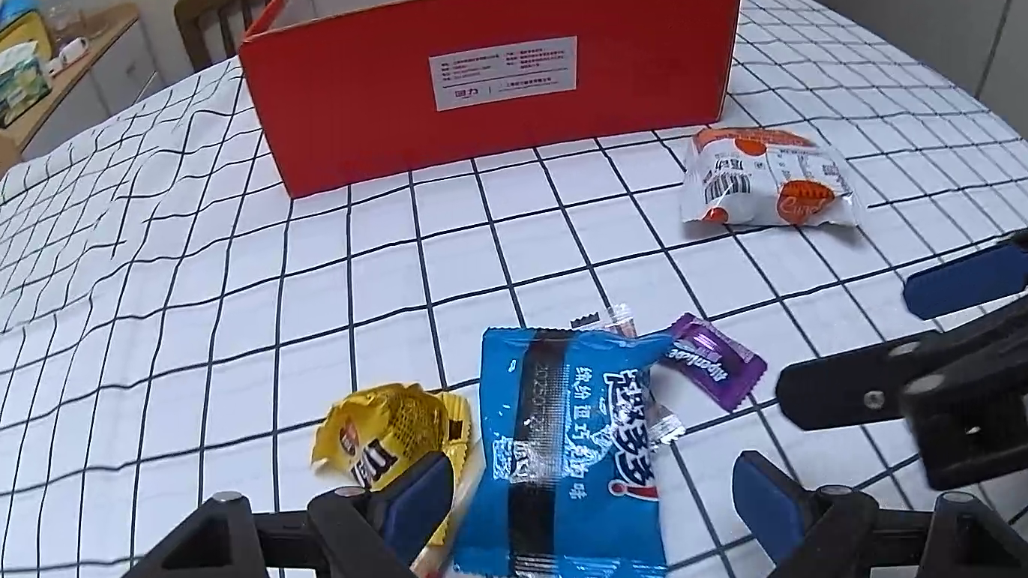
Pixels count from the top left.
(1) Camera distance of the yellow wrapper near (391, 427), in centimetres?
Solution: 16.1 centimetres.
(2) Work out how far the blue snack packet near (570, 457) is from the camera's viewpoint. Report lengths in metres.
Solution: 0.172 metres.
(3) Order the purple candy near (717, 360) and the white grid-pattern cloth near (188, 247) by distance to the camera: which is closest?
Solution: The purple candy.
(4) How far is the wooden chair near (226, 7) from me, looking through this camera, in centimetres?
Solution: 82.7 centimetres.
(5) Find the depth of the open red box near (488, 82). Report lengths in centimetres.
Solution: 28.3 centimetres.
